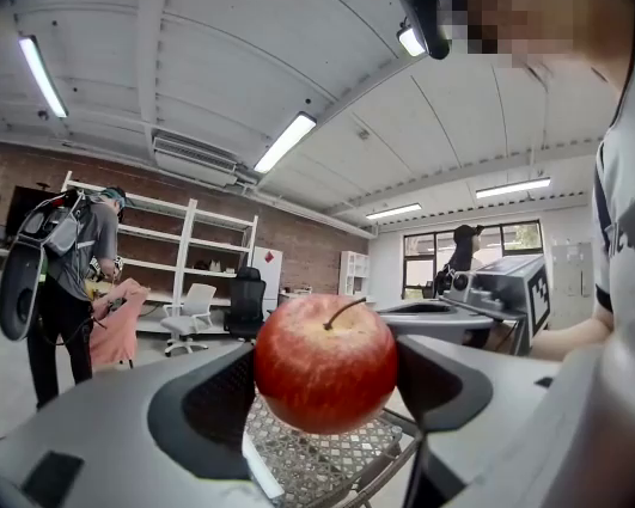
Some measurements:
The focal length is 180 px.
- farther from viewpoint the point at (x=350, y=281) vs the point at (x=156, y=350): point at (x=350, y=281)
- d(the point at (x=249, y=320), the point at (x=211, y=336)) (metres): 0.7
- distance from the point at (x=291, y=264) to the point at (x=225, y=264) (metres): 1.3
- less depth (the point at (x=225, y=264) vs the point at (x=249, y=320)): point at (x=249, y=320)
